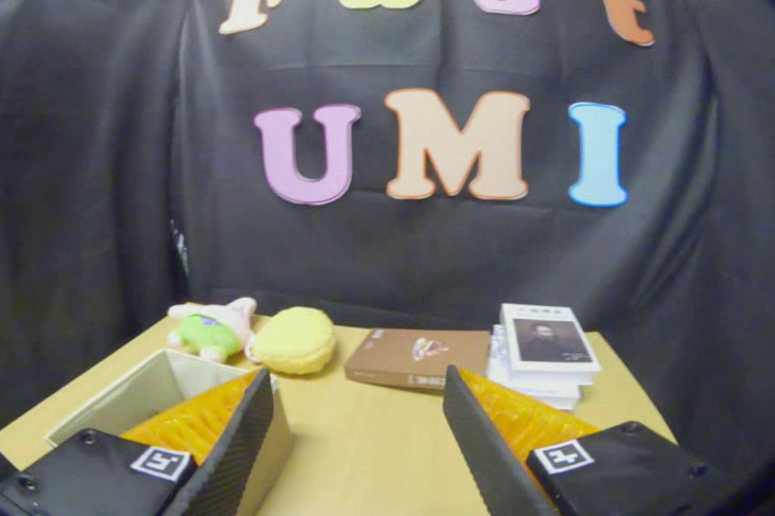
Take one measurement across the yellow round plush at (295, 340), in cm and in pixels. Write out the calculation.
Real size: about 15.9 cm
Edge pixels: (253, 340), (335, 340)
Size in pixels = 335 - 253 = 82 px
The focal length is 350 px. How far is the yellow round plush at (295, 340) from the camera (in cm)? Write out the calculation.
Distance = focal length * real size / size in pixels = 350 * 15.9 / 82 = 67.9 cm
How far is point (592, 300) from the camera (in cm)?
79.8
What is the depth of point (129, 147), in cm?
78.3
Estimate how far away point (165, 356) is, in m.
0.438
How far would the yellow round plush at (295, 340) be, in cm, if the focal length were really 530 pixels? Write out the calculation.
Distance = focal length * real size / size in pixels = 530 * 15.9 / 82 = 102.8 cm
